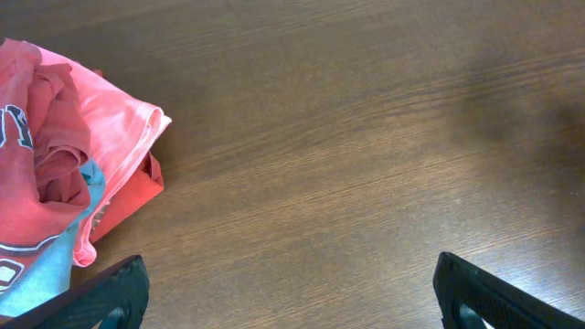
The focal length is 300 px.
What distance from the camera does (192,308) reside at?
0.30m

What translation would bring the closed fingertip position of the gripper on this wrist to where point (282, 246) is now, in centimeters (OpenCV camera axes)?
(-1.1, 5.3, 22.3)

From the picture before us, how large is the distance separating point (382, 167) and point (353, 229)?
0.08 metres

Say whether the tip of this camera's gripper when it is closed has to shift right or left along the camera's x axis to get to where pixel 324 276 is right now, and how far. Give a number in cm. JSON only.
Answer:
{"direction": "right", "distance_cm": 3.2}

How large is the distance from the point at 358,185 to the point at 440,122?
0.433 feet

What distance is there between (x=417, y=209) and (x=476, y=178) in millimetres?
81

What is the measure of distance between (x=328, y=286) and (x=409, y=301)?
0.08 m

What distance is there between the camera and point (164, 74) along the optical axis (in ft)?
1.28

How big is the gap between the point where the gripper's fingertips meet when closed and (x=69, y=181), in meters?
0.23

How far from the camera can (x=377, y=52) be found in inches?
15.58

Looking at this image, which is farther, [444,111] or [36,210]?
[444,111]

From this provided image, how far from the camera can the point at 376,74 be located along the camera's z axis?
0.39 m

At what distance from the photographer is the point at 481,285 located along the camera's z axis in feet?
0.24

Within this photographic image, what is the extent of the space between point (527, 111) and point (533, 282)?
0.20 meters

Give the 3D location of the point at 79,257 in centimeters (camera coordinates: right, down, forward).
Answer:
(-20.1, 8.7, 27.6)

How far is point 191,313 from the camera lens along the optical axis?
29.8cm

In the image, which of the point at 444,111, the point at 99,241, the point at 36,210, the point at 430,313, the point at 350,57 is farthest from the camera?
the point at 350,57

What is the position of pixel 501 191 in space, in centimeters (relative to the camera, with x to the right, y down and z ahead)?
(23.5, 3.0, 33.2)

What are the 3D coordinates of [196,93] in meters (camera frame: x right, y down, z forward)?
(-0.124, -0.092, 0.381)

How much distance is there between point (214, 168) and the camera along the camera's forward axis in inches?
13.67

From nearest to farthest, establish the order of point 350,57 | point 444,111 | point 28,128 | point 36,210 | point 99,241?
point 36,210 < point 28,128 < point 99,241 < point 444,111 < point 350,57

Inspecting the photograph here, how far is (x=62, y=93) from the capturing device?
293mm

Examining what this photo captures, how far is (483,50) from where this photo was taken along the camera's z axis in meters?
0.39

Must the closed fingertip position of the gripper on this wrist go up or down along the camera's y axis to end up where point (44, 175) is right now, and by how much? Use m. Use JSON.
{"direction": "up", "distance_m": 0.026}

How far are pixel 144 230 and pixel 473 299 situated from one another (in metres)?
0.33

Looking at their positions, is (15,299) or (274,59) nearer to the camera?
(15,299)
